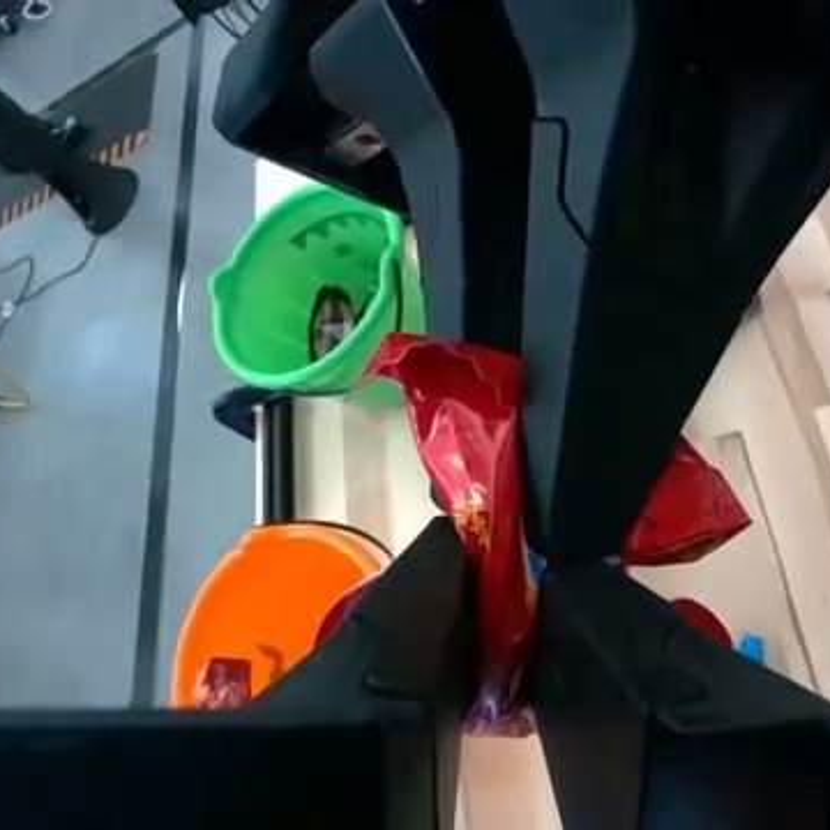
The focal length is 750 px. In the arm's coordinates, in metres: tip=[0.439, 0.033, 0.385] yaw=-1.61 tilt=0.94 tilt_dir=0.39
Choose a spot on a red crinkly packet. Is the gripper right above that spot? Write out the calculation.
Red crinkly packet: at (473, 542)
Where the gripper would land: (493, 552)
Error right in the picture ≈ 0.005 m (as if seen from straight overhead; perspective puts the point's pixel left of the landing spot)
Error up in the picture ≈ -0.004 m
Picture right, in the arm's axes = (cos(yaw), sin(yaw)) = (cos(-1.61), sin(-1.61)) = (-0.039, -0.999)
Picture up, in the arm's axes = (-sin(yaw), cos(yaw)) = (0.999, -0.039)
Move = error right · picture right + error up · picture up = 0.005 · (-0.039, -0.999) + (-0.004) · (0.999, -0.039) = (-0.004, -0.005) m
Target = tip + move = (0.439, 0.033) + (-0.004, -0.005) = (0.435, 0.028) m
Distance to move = √((-0.004)² + (-0.005)²) = 0.006 m
Lined up (within 0.02 m)? 0.006 < 0.02, so yes
